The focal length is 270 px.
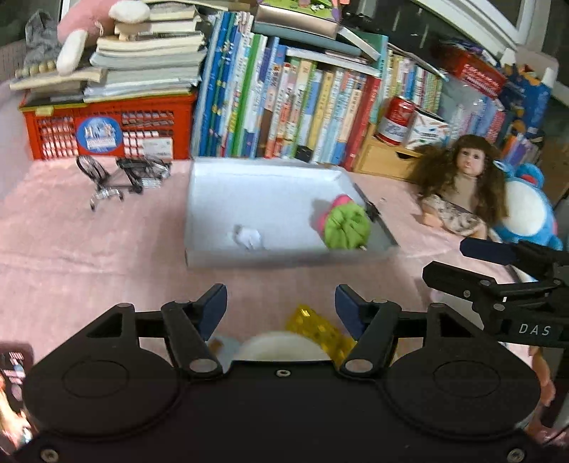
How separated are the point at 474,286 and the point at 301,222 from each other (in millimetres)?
307

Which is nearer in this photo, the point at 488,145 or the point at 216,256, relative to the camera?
the point at 216,256

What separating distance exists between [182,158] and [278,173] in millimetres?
190

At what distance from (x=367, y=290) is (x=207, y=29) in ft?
1.631

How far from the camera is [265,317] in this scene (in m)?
0.285

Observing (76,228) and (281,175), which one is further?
(281,175)

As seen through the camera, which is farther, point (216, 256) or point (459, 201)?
point (459, 201)

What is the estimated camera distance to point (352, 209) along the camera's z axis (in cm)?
37.0

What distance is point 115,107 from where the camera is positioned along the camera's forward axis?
373 mm

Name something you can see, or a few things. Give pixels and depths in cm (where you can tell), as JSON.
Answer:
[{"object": "shallow white tray", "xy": [199, 221], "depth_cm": 37.3}, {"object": "green-and-pink soft toy", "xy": [346, 224], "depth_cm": 36.2}, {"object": "blue plush", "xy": [529, 209]}]

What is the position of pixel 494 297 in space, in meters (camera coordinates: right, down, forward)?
(0.126, 0.044, 0.116)

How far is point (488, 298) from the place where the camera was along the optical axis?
11.9 centimetres

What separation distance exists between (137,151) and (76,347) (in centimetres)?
48.5

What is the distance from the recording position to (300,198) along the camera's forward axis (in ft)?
1.537

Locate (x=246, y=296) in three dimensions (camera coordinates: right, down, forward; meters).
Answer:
(-0.043, 0.084, 0.300)

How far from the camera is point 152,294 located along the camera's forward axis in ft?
0.889

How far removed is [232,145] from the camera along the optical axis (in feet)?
1.744

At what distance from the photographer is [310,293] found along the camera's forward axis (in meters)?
0.324
